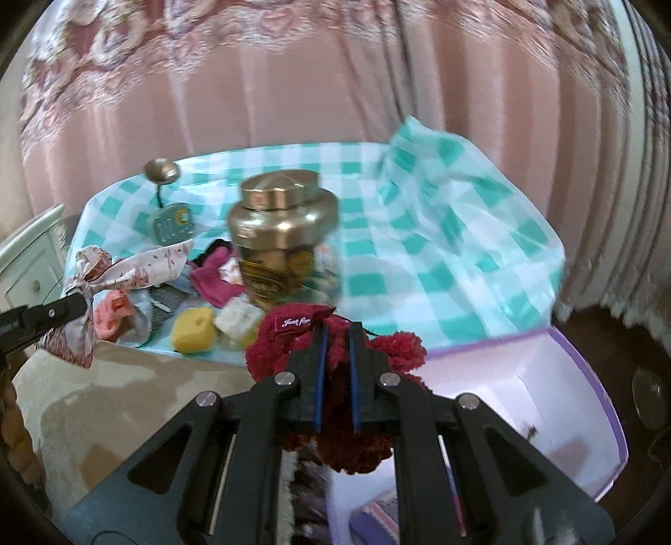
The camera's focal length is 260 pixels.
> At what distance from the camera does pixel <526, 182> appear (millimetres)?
572 millimetres.
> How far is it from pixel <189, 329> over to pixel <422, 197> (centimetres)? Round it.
About 48 centimetres.
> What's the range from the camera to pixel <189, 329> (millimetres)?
Approximately 260 millimetres.
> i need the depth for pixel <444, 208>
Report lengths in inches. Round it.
That's 17 inches.
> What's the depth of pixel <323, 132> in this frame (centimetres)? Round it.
It's roughly 68 centimetres from the lens.
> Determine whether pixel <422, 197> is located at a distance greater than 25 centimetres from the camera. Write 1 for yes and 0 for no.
1
